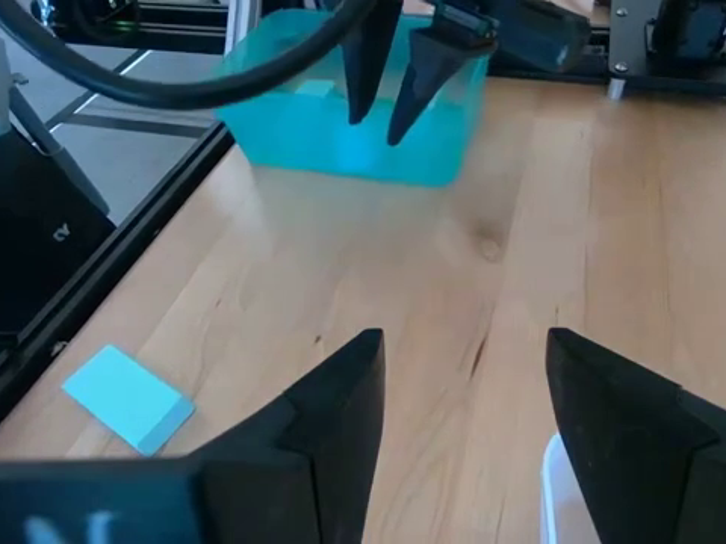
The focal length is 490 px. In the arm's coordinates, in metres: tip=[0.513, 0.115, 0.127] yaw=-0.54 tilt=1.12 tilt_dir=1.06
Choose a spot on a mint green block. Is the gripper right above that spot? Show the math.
Mint green block: pixel (127, 398)
Spot straight below the gripper: (473, 528)
Error right in the image: about -0.167 m
Error up in the image: about 0.054 m
Image right, in the arm's axes = (cos(yaw), sin(yaw)) = (cos(-0.54), sin(-0.54)) = (0.858, -0.514)
Image up, in the arm's axes = (-sin(yaw), cos(yaw)) = (0.514, 0.858)
Move = error right * image right + error up * image up = -0.167 * (0.858, -0.514) + 0.054 * (0.514, 0.858) = (-0.116, 0.132) m
Target = tip + move = (0.513, 0.115) + (-0.116, 0.132) = (0.397, 0.247) m
Distance to move = sqrt((-0.116)^2 + 0.132^2) = 0.176 m
Lined up (within 0.02 m)? 0.176 >= 0.02, so no
